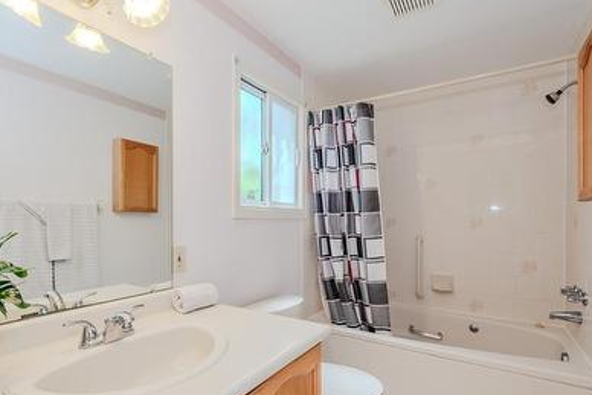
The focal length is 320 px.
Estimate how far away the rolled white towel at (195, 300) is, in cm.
127.2
